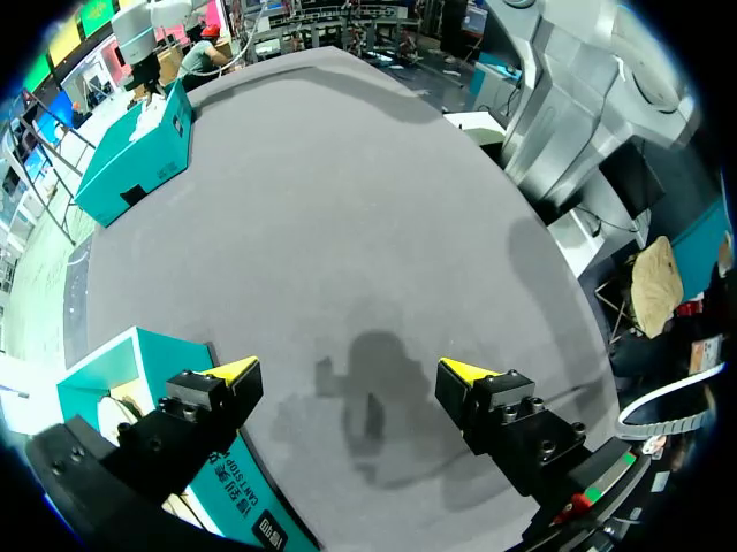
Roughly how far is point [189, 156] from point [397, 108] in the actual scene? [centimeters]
about 51.4cm
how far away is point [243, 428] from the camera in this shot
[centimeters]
about 24.7cm
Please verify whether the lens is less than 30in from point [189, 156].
yes
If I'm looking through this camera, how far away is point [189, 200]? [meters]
about 0.372m
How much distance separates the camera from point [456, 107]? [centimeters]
about 175.6cm
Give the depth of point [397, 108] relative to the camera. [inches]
about 19.1in
